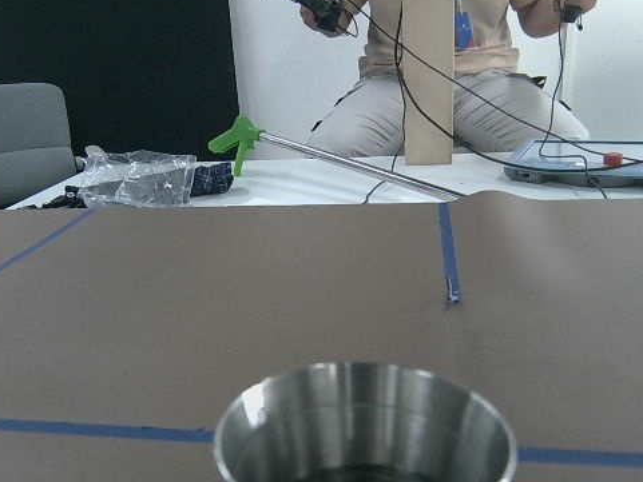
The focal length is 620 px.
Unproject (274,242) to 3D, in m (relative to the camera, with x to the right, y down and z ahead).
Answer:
(-0.044, 0.001, 0.586)

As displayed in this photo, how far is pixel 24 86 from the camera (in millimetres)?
2351

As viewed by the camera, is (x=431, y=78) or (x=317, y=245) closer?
(x=317, y=245)

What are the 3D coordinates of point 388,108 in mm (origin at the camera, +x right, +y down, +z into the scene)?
(158, -313, 1497)

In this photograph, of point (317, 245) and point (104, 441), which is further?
point (317, 245)

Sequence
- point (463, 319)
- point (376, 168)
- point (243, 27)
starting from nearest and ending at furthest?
point (463, 319) → point (376, 168) → point (243, 27)

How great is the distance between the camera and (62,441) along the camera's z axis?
318mm

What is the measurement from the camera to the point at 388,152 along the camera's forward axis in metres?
1.463

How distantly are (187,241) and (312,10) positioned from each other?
3.104ft

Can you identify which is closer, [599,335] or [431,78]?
[599,335]

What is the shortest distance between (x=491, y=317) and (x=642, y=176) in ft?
2.355

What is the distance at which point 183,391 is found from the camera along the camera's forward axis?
0.355 m

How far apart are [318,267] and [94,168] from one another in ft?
2.008

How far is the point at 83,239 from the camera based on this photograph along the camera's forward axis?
2.075 ft

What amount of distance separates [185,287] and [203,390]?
15.6 cm

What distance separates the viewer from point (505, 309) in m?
0.428

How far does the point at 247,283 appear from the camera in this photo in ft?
1.635

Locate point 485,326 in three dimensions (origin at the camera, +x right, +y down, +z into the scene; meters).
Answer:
(0.107, 0.056, 0.407)

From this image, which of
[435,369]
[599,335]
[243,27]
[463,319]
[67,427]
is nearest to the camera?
[67,427]

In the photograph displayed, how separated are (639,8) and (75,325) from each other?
2.457 m

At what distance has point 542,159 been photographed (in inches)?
43.94

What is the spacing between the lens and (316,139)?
4.819 feet

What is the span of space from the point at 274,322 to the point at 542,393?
0.181 m
